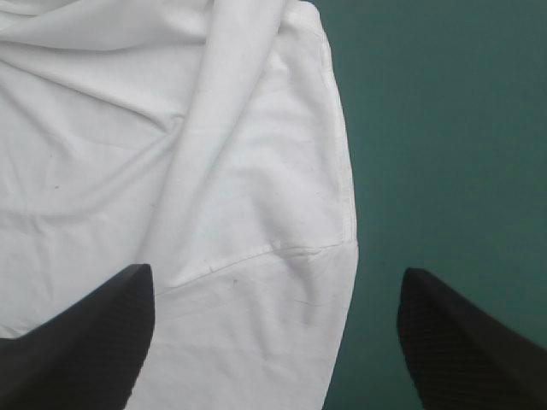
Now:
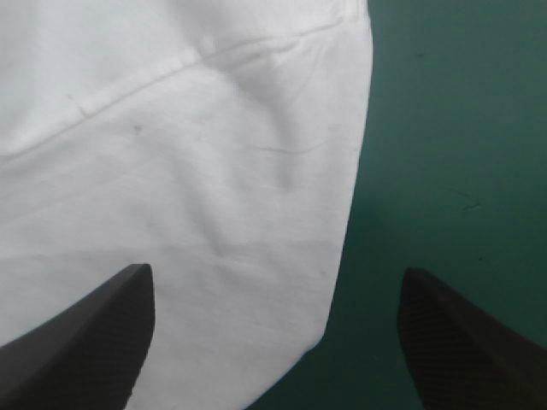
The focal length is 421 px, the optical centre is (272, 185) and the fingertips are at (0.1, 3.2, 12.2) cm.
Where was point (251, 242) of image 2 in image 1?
[284, 354]
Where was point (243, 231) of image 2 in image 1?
[281, 347]
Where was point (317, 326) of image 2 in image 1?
out of view
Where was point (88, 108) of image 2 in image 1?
[213, 267]
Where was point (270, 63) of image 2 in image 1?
[307, 259]
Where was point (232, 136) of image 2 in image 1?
[282, 291]
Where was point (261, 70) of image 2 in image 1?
[302, 261]
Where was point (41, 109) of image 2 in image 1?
[191, 265]
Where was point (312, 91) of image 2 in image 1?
[326, 275]
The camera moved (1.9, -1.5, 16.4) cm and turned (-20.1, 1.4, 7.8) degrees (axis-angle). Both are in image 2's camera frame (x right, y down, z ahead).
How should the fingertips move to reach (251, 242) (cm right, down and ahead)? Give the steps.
In image 1: (284, 354)
Lens distortion: small
Corrected for the turn = (284, 354) rotated by (20.1, -1.4, -7.8) degrees = (285, 196)
Disparity in y = 196 − 242 = -46 px
Pixels from centre = 196 − 185 = 11 px
Depth = (focal length × move down − pixels from centre × move ahead) / disparity = (421 × (-1.5) − 11 × 16.4) / (-46) = (-631.5 − 180.4) / (-46) = -811.9 / (-46) = 17.6 cm
Right of the camera = (x − centre x) × depth / focal length = (251 − 272) × 17.6 / 421 = -0.9 cm
Down from the camera = (y − centre y) × depth / focal length = (242 − 185) × 17.6 / 421 = 2.4 cm
From the fingertips = (right, down, depth) − fingertips = (-0.9, 2.4, 17.6) − (0.1, 3.2, 12.2) = (-1.0, -0.8, 5.4) cm
Would the fingertips close on that exact spot? no
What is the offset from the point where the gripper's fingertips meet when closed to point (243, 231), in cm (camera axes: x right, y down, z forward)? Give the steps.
In image 1: (281, 347)
Lens distortion: small
Corrected for the turn = (281, 347) rotated by (20.1, -1.4, -7.8) degrees = (281, 191)
Disparity in y = 191 − 231 = -40 px
Pixels from centre = 191 − 185 = 6 px
Depth = (focal length × move down − pixels from centre × move ahead) / disparity = (421 × (-1.5) − 6 × 16.4) / (-40) = (-631.5 − 98.4) / (-40) = -729.9 / (-40) = 18.2 cm
Right of the camera = (x − centre x) × depth / focal length = (243 − 272) × 18.2 / 421 = -1.3 cm
Down from the camera = (y − centre y) × depth / focal length = (231 − 185) × 18.2 / 421 = 2.0 cm
From the fingertips = (right, down, depth) − fingertips = (-1.3, 2.0, 18.2) − (0.1, 3.2, 12.2) = (-1.4, -1.2, 6.0) cm
Would the fingertips close on that exact spot? no
